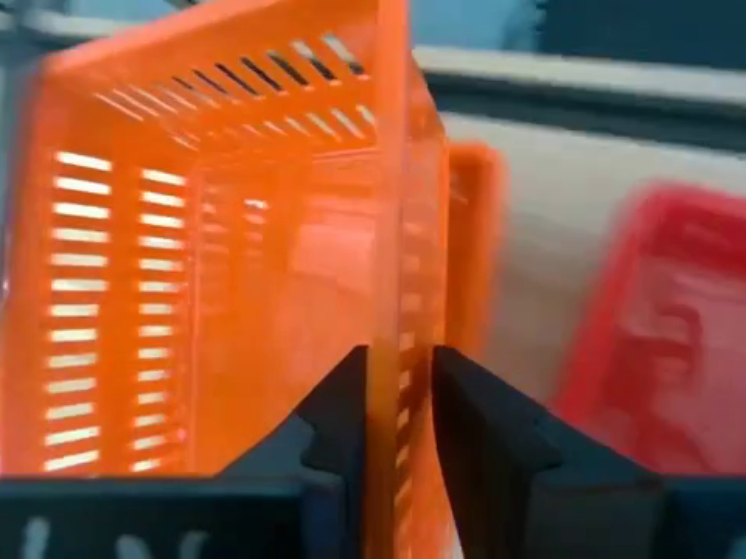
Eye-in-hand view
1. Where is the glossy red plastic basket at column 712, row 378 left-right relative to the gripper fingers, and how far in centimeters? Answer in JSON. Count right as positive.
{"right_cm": 12.3}
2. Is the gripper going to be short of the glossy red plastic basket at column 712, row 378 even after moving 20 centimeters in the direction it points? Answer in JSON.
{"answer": false}
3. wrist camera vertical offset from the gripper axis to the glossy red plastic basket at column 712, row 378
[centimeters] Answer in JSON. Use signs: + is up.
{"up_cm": -4.6}
